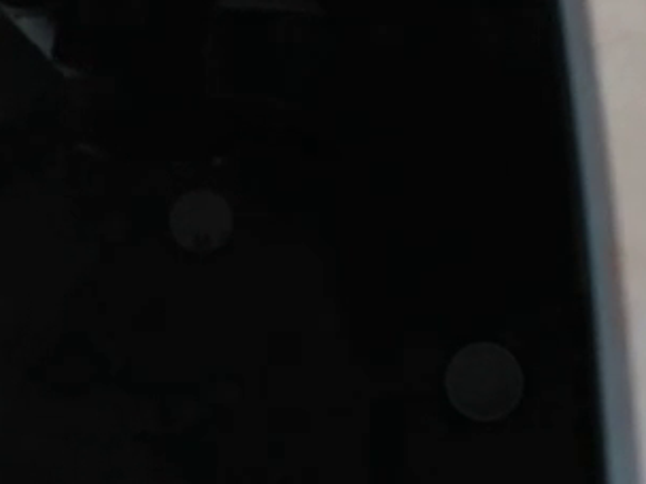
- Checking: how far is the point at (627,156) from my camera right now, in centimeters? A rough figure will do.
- 12 centimeters
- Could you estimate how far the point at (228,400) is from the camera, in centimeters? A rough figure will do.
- 10 centimeters
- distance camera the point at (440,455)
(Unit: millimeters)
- 100 millimeters
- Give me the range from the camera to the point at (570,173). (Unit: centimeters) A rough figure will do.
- 11 centimeters
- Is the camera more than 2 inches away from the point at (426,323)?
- Yes
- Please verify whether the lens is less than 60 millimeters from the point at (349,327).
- No
